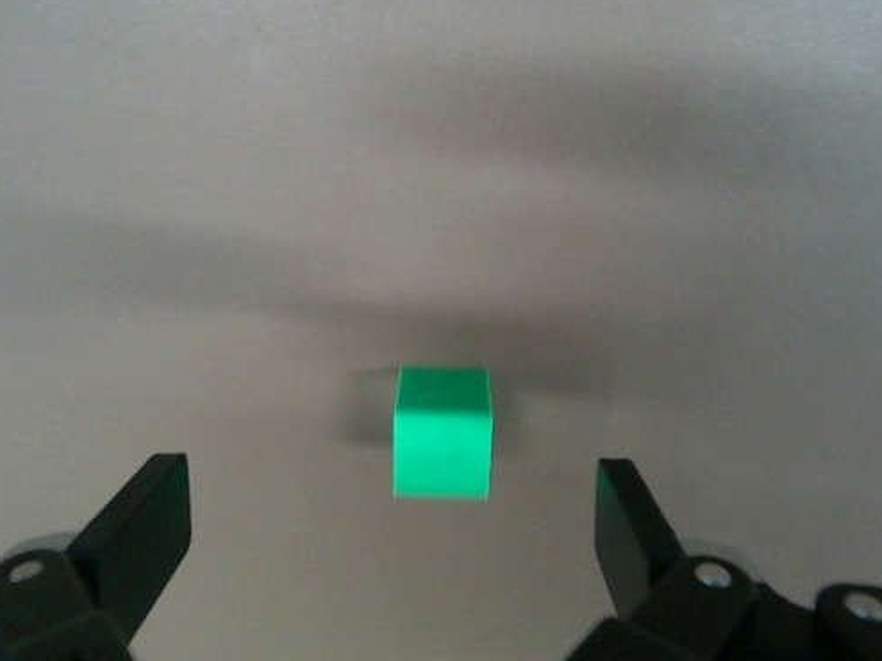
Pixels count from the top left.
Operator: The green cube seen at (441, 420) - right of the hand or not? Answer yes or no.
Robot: yes
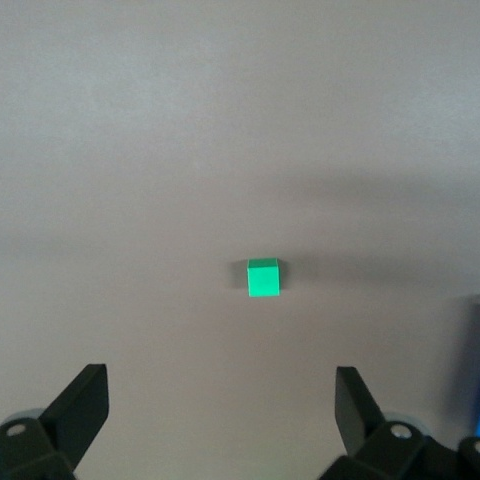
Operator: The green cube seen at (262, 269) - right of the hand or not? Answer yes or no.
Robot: yes
